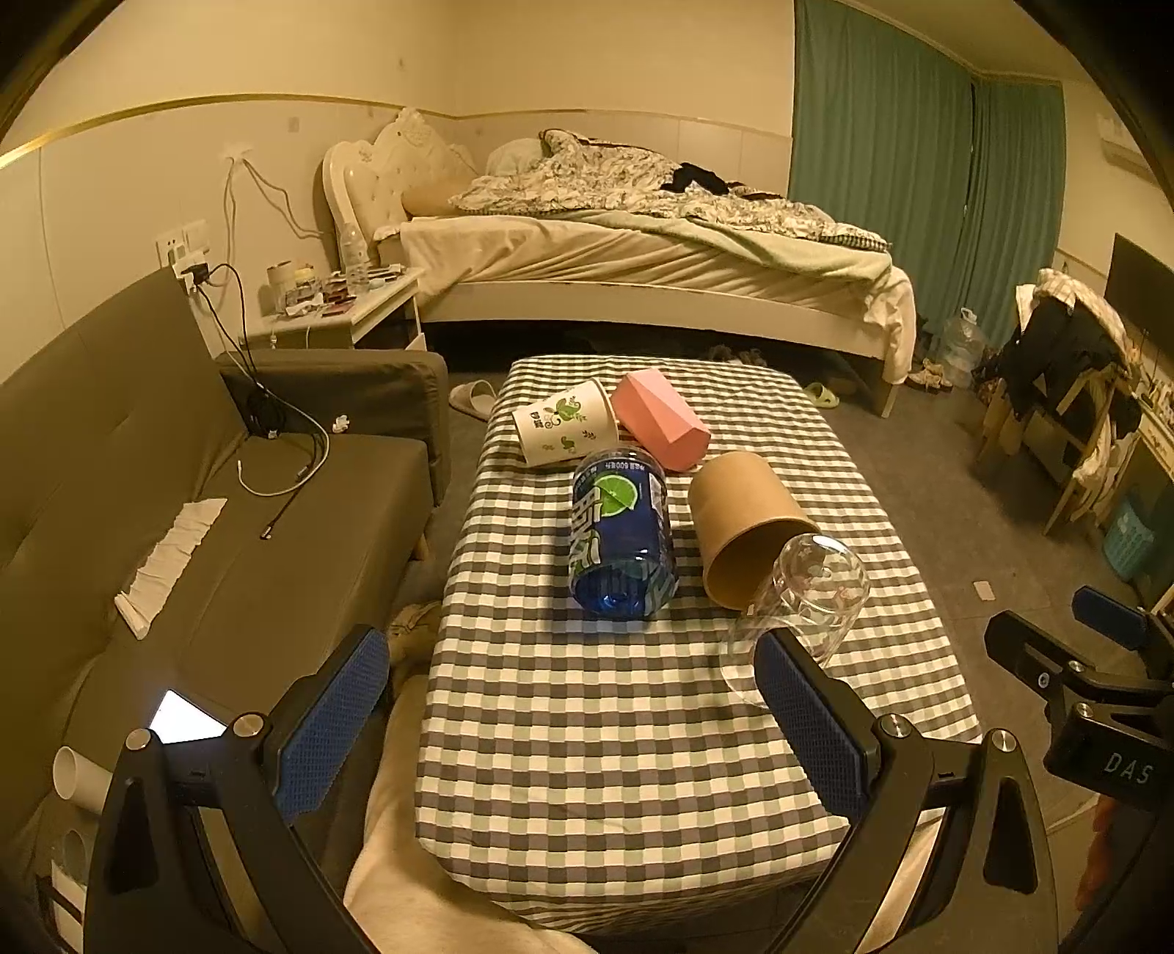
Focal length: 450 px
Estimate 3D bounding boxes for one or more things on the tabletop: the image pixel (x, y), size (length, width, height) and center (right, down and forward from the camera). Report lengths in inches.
- blue plastic bottle: [622, 564], [3.7, 2.5, 2.5], [0.8, 1.6, 11.7] in

